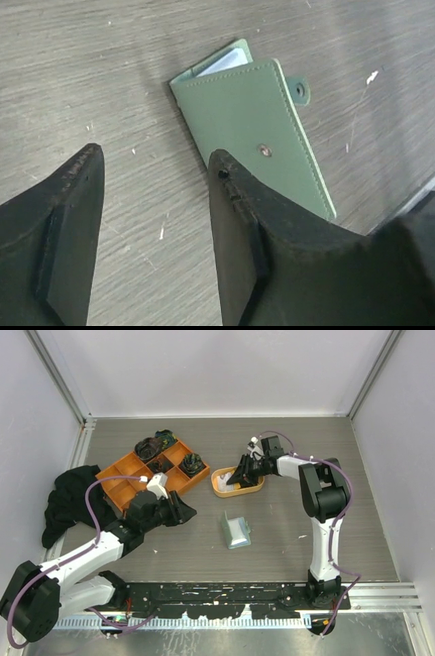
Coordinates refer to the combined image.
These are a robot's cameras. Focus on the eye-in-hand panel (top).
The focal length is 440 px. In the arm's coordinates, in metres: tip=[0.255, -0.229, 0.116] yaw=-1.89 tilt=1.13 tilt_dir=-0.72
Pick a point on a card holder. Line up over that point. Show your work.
Card holder: pixel (252, 123)
Going straight down, the gripper lands at: (34, 152)
Gap right in the picture ≈ 0.100 m
Gap up in the picture ≈ 0.015 m
Picture right, in the arm's axes = (cos(yaw), sin(yaw)) = (cos(-1.89), sin(-1.89)) = (-0.314, -0.949)
Picture up, in the arm's axes = (-sin(yaw), cos(yaw)) = (0.949, -0.314)
Move = gap right * picture right + gap up * picture up = 0.100 * (-0.314, -0.949) + 0.015 * (0.949, -0.314) = (-0.017, -0.100) m
New position = tip + move = (0.255, -0.229) + (-0.017, -0.100) = (0.238, -0.329) m
Distance to move = sqrt((-0.017)^2 + (-0.100)^2) = 0.101 m
Lined up already (within 0.02 m)? 0.101 >= 0.02, so no
